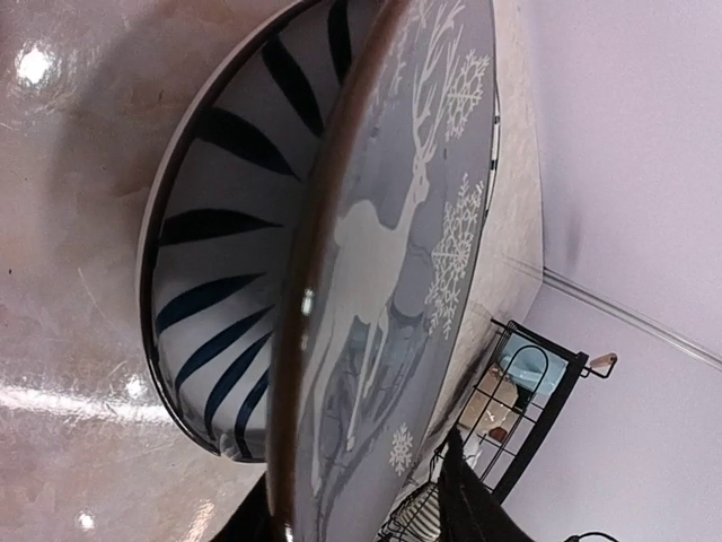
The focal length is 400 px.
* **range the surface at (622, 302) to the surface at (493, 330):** 45.1 centimeters
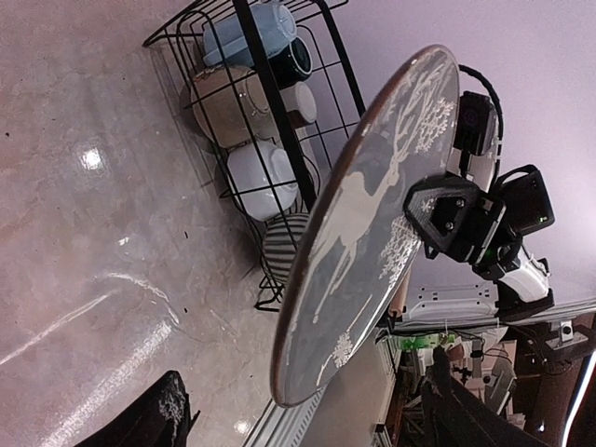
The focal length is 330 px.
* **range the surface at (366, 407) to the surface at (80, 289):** 79.8 centimeters
